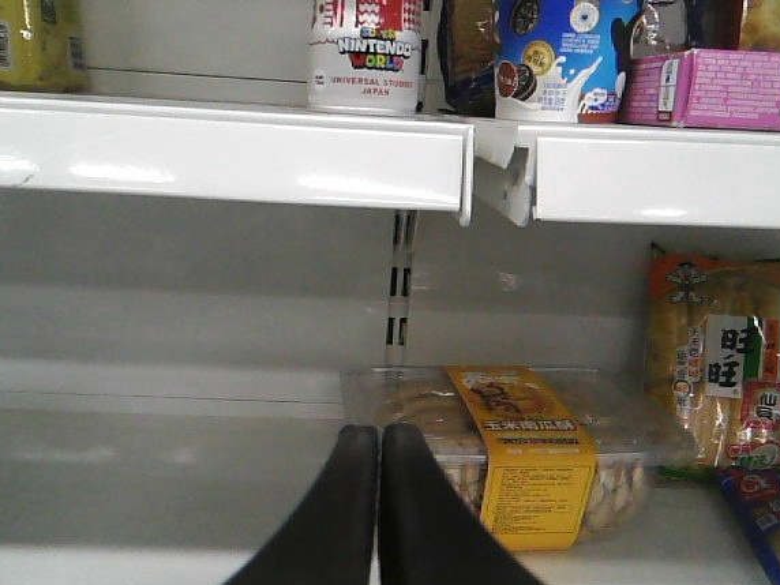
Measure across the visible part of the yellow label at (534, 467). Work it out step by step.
True size ≈ 14.9 cm
Opposite edges: (511, 366), (553, 548)
Size in pixels = sqrt((553 - 511)^2 + (548 - 366)^2) = 187 px
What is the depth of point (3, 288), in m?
0.612
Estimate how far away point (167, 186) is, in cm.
24.6
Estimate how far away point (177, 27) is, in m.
0.550
